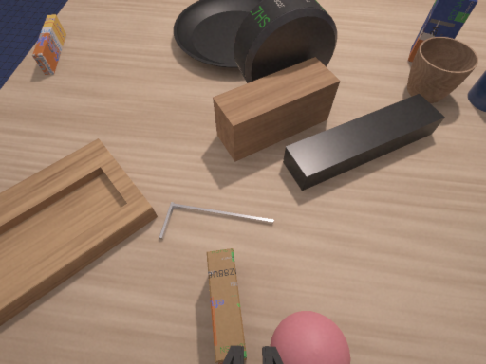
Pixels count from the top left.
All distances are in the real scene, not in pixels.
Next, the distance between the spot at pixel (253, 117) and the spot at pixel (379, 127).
10.5 cm.
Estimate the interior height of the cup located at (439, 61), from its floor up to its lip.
3.8 cm.
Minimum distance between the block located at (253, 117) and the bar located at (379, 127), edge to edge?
2.0 cm.
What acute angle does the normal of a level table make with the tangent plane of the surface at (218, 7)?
59 degrees.
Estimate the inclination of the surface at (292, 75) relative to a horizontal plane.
0 degrees.
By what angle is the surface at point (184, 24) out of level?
37 degrees.
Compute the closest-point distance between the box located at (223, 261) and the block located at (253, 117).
8.7 cm.
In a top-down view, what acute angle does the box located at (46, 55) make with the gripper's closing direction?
83 degrees.
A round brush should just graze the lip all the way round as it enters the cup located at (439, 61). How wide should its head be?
4.5 cm.
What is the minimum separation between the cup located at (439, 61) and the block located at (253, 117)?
8.2 cm.
